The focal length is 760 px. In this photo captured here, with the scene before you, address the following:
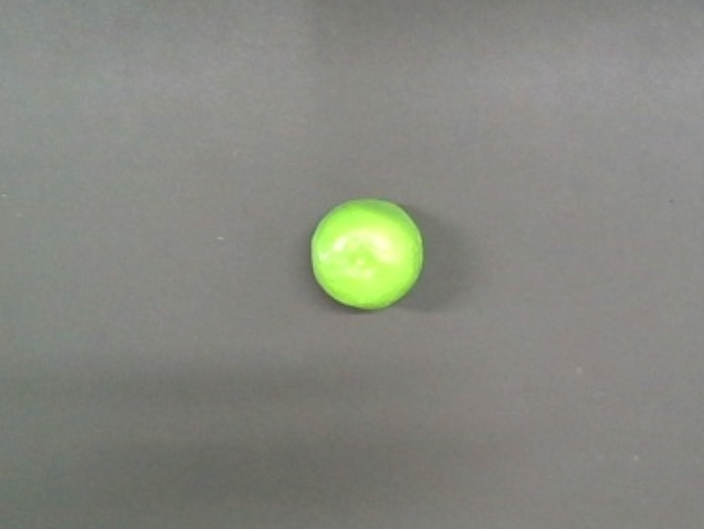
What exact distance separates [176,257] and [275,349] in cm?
10.2

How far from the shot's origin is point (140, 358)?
0.61 m

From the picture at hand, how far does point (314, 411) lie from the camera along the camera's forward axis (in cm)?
60.0

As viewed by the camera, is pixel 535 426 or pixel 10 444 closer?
pixel 535 426

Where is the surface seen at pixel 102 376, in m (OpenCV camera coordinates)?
(-0.194, 0.089, 0.622)

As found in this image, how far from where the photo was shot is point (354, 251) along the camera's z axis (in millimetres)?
506

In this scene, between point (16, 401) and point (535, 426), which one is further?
point (16, 401)

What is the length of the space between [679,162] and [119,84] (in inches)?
16.32

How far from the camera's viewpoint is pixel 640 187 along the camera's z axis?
0.54 meters

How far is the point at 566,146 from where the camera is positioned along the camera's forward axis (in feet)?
1.78

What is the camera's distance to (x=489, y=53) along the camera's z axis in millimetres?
542

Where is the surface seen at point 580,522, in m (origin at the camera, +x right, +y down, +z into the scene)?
(0.185, 0.210, 0.581)

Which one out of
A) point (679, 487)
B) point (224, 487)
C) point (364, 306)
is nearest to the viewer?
point (364, 306)

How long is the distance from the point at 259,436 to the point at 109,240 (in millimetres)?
189

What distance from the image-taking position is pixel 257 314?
596mm

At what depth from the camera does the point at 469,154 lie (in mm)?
554

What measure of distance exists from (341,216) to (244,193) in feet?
0.33

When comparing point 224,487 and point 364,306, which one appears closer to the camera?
point 364,306

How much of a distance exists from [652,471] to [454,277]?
224 mm

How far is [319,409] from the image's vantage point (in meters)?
0.60

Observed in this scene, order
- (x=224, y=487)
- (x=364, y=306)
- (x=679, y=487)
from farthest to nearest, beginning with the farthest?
1. (x=224, y=487)
2. (x=679, y=487)
3. (x=364, y=306)

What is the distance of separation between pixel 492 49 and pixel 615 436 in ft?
1.02

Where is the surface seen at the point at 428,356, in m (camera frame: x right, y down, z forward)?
(0.060, 0.072, 0.580)
